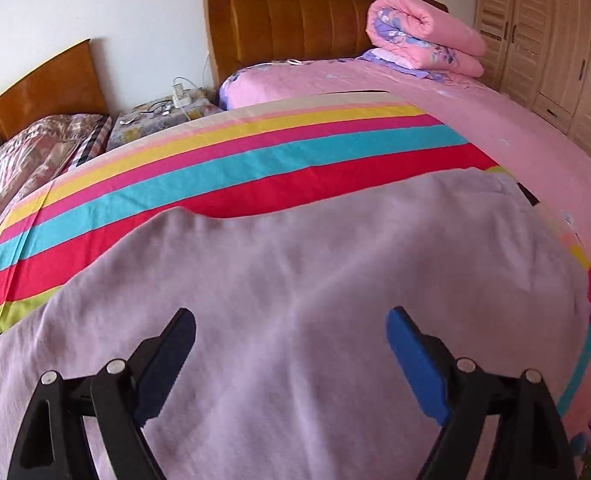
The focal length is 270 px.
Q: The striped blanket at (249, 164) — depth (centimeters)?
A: 29.1 cm
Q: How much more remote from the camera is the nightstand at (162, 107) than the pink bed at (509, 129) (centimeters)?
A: 34.6 cm
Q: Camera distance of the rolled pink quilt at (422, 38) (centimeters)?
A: 88.5 cm
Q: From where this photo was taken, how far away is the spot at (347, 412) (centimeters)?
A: 12.2 cm
